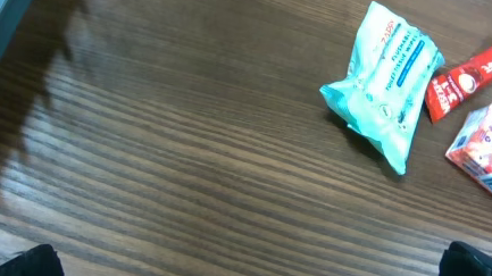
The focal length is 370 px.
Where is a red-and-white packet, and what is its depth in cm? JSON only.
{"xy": [475, 74], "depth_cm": 32.1}
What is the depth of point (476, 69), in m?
0.323
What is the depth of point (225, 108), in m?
0.260
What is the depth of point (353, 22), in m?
0.328
